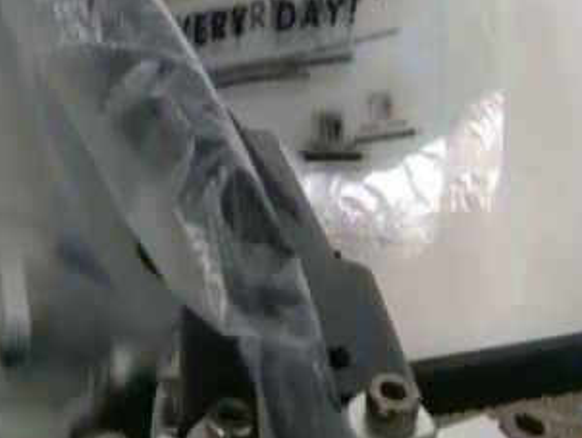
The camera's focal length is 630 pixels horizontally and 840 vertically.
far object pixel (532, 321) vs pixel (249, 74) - pixel (532, 321)
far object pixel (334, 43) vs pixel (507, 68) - pixel (507, 68)
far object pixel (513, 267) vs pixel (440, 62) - pixel (513, 267)
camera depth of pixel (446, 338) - 22.8 in
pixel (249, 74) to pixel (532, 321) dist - 12.7 in
